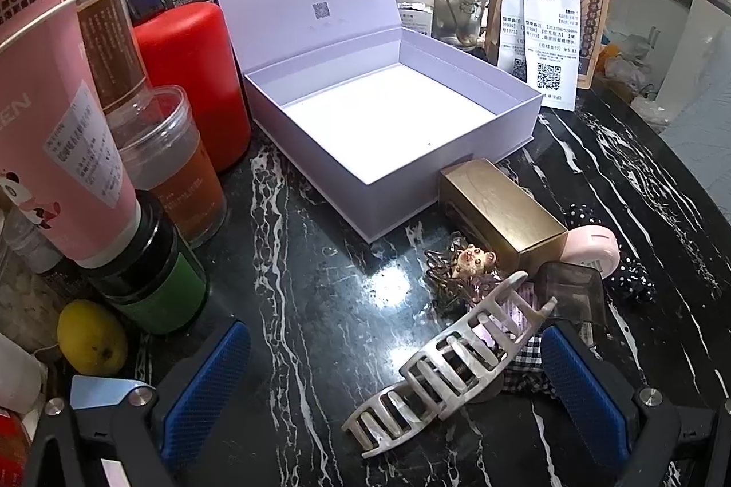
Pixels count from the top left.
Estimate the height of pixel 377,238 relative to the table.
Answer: 0 millimeters
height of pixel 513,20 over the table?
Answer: 95 millimeters
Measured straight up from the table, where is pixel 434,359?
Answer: 54 millimeters
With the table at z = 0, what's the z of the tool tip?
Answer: 92 millimeters
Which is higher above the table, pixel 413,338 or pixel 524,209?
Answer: Pixel 524,209
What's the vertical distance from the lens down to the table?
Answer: 215 millimeters
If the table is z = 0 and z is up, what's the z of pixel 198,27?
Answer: 143 millimeters
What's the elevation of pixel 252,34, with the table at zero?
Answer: 95 millimeters
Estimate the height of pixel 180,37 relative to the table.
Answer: 141 millimeters
